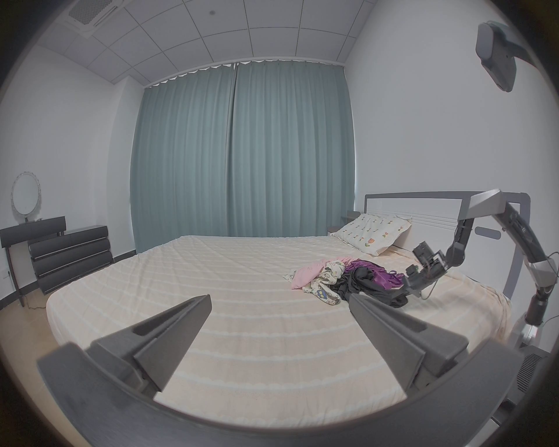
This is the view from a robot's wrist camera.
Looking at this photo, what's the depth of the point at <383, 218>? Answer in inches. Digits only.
43.5
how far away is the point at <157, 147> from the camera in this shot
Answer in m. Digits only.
1.701
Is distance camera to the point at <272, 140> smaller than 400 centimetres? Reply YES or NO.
YES
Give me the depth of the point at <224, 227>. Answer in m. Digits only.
1.847
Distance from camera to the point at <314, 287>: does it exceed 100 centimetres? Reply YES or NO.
NO
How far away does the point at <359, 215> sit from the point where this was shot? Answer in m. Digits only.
1.582
